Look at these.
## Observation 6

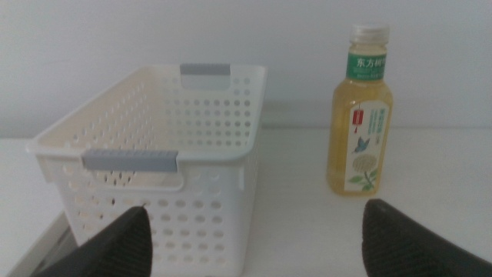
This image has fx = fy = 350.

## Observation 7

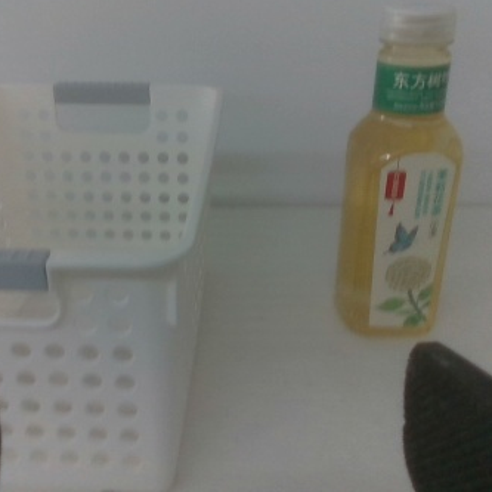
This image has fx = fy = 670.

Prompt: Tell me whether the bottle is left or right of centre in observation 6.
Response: Right

